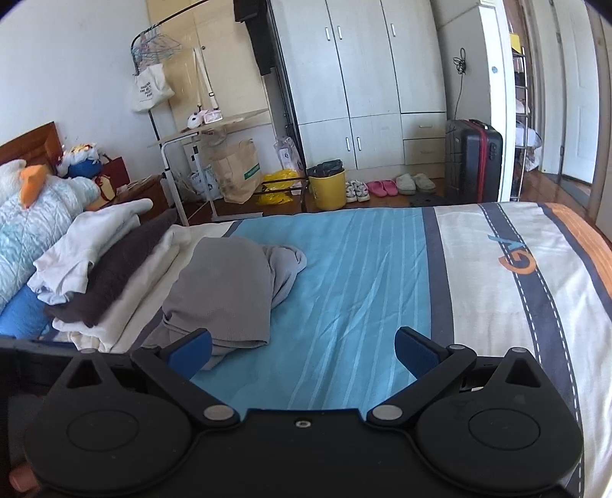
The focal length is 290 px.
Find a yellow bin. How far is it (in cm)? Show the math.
Location: (328, 190)
Opposite edges: (313, 195), (345, 189)
Span in pixels = sqrt((345 - 313)**2 + (195 - 189)**2) = 33 px
True span ~ 20.1 cm
Depth = focal length * true span / span in pixels = 290 * 20.1 / 33 = 176.6 cm
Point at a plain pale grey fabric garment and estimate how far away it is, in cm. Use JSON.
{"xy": [228, 289], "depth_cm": 46.9}
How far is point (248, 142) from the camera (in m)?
1.732
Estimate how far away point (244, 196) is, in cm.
176.1
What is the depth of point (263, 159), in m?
2.044
